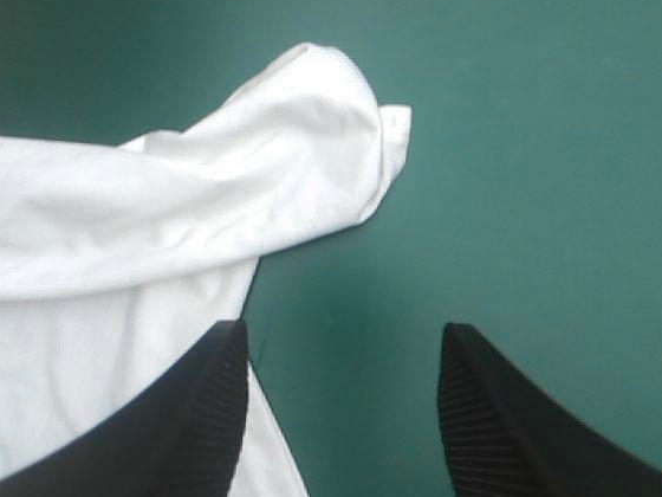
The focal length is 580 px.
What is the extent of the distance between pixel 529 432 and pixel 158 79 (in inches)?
11.48

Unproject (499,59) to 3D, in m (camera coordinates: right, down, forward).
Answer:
(0.094, -0.105, 0.319)

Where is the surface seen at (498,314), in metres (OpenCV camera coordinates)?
(0.088, 0.035, 0.312)

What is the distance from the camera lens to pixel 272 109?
29.9 centimetres

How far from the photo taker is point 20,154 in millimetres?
311

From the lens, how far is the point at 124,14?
0.321m

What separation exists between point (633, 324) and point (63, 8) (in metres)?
0.353

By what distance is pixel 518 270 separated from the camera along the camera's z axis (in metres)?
0.313

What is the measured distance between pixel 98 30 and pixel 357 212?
0.176 meters

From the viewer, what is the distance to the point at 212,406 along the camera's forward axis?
0.312ft

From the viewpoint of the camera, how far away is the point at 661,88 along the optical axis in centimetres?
31.7

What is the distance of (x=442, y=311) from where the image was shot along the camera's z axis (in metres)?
0.312

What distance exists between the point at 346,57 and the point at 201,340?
0.246 m

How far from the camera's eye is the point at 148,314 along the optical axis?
30.9 centimetres

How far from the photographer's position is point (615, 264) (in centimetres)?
31.2

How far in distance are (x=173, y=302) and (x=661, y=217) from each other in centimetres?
26.4

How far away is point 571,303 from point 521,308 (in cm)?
2.6

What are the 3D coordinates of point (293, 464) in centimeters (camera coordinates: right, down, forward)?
(-1.9, 11.0, 30.8)
